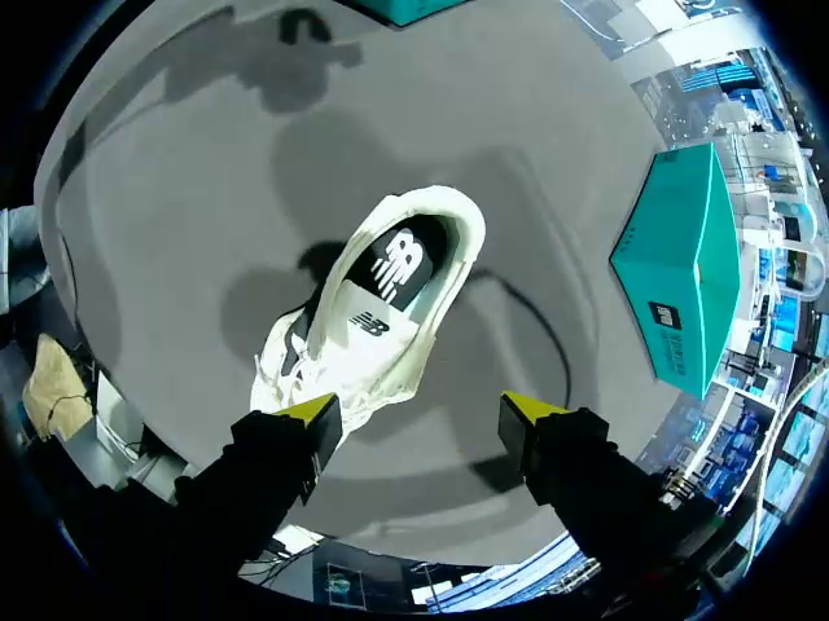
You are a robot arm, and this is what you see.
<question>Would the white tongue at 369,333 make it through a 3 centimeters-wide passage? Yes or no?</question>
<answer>no</answer>
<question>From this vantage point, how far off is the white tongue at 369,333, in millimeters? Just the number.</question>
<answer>173</answer>
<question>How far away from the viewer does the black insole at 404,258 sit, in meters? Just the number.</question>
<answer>0.216</answer>
